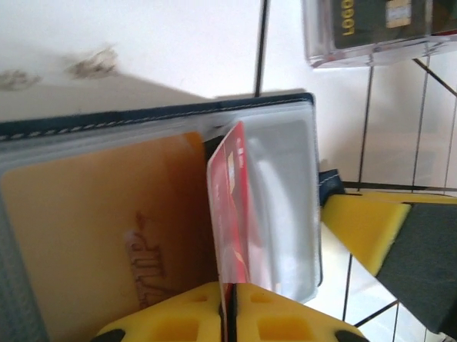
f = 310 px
The correct sideways move for the gripper to avoid the orange card near column 97, row 245 is to the right.
To line the open wallet near column 135, row 123 up with the gripper, the robot's other arm would have to move it in this image to the right.
best vertical move in the frame to get away from the orange card near column 97, row 245: down
Vertical direction in the photo, the orange card near column 97, row 245 to the open wallet near column 135, row 123: up.
